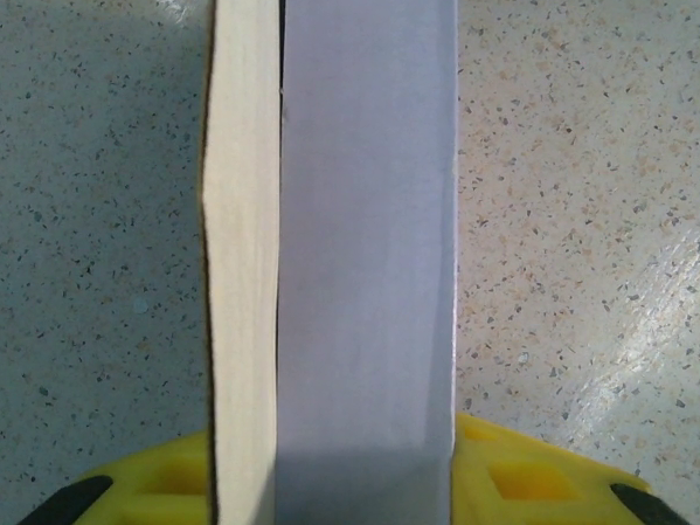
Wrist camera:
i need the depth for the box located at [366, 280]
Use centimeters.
about 6.9 cm
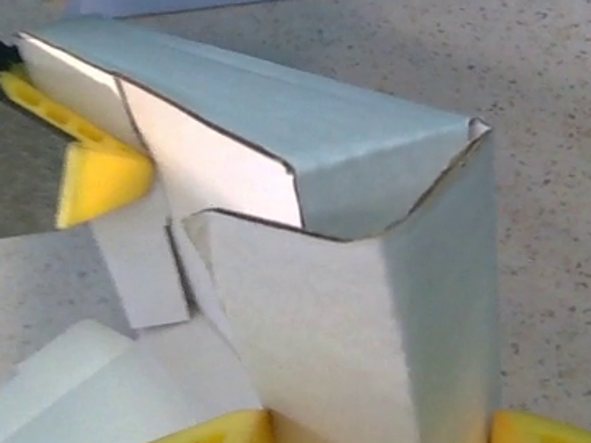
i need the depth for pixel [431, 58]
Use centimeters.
about 32.5 cm
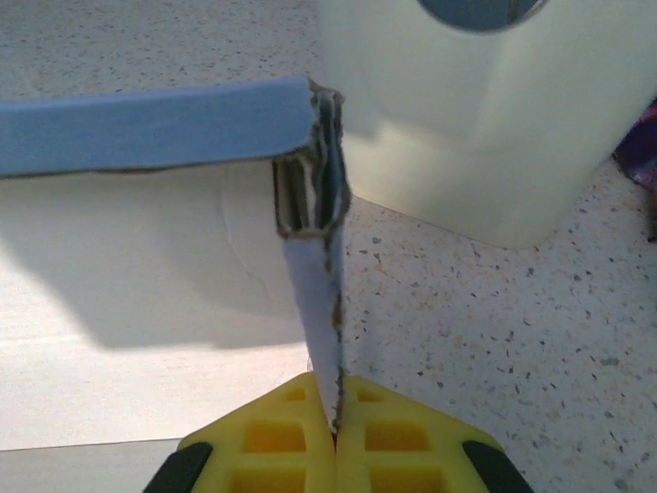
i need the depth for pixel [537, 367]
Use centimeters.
about 15.9 cm
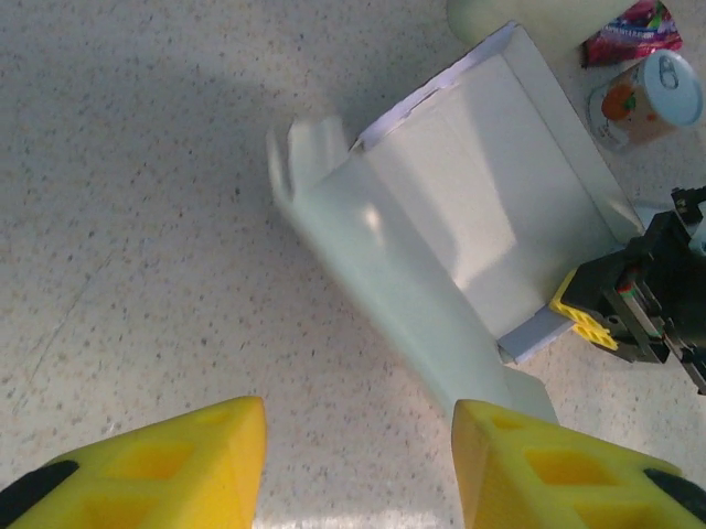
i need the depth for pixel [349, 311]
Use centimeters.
about 31.4 cm
